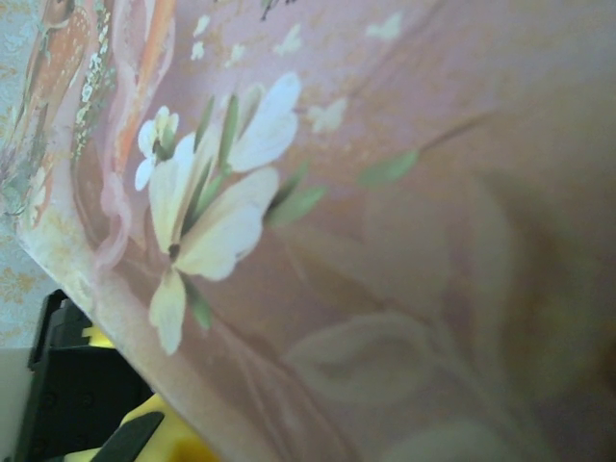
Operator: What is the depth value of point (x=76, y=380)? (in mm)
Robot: Maybe 139 mm.
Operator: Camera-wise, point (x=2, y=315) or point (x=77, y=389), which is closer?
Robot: Point (x=77, y=389), I think.
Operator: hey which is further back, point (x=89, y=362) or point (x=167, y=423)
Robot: The more distant is point (x=89, y=362).
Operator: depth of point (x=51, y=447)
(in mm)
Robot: Roughly 132 mm.
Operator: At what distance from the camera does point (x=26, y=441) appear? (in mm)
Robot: I'd say 133 mm.
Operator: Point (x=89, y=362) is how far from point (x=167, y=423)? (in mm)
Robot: It's about 104 mm.
